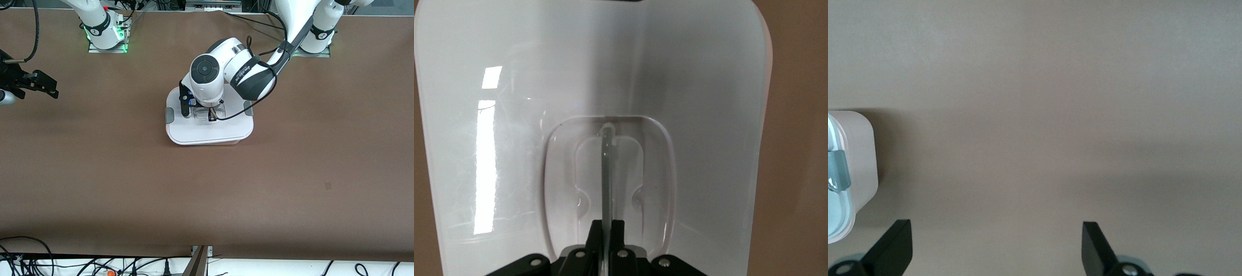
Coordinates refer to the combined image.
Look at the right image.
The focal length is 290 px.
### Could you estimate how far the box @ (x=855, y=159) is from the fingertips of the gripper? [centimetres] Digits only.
43.1

